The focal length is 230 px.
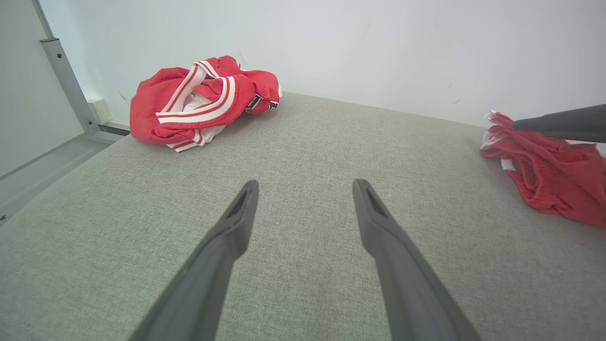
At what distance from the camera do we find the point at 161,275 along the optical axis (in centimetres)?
18.0

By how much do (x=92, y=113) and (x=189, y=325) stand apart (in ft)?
3.480

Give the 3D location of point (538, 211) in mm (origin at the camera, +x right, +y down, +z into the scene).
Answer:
(259, 35, 239)

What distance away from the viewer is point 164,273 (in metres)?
0.181

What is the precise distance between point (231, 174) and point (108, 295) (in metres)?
0.148

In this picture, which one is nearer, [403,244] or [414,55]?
[403,244]

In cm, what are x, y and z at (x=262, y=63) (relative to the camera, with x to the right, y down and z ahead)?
(-11.5, -32.7, 63.2)

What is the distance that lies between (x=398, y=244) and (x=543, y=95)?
74.9cm

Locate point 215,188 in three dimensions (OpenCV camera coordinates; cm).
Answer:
(-9.3, 0.8, 24.1)

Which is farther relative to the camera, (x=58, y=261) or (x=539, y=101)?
(x=539, y=101)

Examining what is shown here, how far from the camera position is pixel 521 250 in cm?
20.4

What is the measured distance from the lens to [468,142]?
13.74 inches

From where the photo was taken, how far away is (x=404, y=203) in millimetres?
236

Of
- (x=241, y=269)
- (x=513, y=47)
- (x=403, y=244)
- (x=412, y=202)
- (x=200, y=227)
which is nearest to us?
(x=403, y=244)

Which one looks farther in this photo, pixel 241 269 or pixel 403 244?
pixel 241 269

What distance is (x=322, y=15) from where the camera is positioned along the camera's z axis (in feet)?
1.762

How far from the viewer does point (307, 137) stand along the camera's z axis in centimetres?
31.7

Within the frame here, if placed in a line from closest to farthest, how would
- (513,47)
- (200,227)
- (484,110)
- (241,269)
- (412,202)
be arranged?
(241,269) < (200,227) < (412,202) < (513,47) < (484,110)

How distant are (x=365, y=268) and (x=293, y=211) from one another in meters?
0.082

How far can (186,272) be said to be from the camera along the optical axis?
63 millimetres

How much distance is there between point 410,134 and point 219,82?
289 mm

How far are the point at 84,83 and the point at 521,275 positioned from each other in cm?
125.3

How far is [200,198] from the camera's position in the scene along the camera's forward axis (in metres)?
0.231
